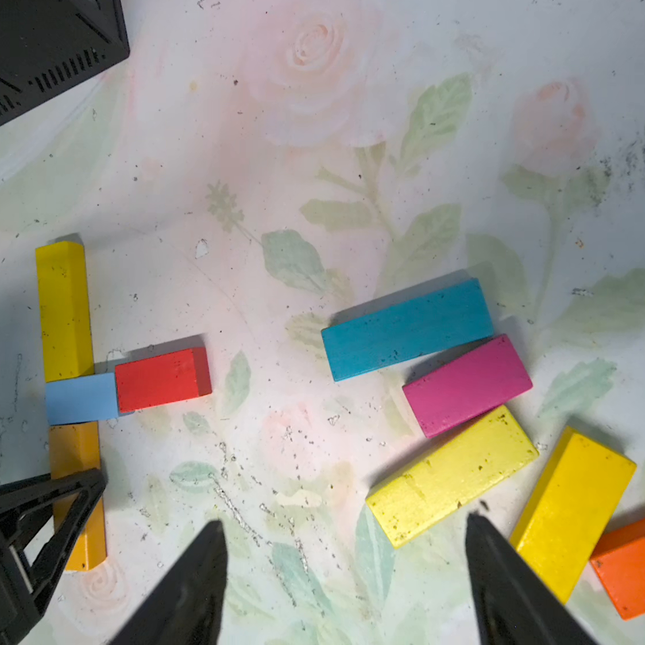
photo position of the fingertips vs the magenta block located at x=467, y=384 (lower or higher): lower
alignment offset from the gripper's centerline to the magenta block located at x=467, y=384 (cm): right: 6.8, down: 3.4
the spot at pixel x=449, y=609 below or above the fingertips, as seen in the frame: below
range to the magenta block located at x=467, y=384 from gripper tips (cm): 12.7
